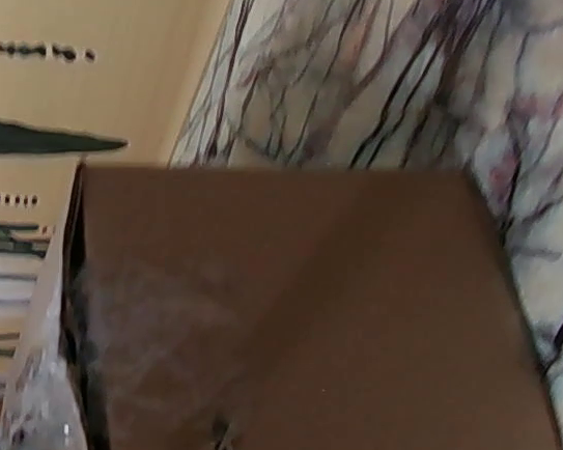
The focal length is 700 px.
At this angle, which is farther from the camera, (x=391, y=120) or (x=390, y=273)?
(x=391, y=120)

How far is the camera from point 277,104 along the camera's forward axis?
44.5 centimetres

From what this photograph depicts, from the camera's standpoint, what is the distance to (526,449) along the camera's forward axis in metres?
0.230

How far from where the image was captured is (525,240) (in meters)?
0.262

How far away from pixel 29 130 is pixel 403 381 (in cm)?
47.0

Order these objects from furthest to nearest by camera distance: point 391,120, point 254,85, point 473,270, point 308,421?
point 254,85, point 391,120, point 473,270, point 308,421

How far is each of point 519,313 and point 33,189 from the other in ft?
1.712

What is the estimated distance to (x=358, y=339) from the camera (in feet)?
0.737

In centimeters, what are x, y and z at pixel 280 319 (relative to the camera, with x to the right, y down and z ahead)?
(0.0, 3.0, 21.7)

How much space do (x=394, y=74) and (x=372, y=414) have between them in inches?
7.11

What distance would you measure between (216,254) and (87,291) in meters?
0.043

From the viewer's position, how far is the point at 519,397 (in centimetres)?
23.9

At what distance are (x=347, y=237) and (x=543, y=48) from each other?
106 millimetres

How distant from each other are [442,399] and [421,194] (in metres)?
0.081

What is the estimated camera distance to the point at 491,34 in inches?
10.74

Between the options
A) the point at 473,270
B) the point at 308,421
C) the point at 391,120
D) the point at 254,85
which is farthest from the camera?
the point at 254,85

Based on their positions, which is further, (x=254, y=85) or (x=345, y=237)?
(x=254, y=85)

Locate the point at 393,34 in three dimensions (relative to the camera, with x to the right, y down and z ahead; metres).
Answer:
(0.057, -0.091, 0.333)

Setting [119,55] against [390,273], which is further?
[119,55]

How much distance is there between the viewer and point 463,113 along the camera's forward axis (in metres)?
0.291

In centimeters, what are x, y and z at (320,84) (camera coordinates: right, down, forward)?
(2.3, -7.9, 39.6)

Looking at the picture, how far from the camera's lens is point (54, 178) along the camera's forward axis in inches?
25.59

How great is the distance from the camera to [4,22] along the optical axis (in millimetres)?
489
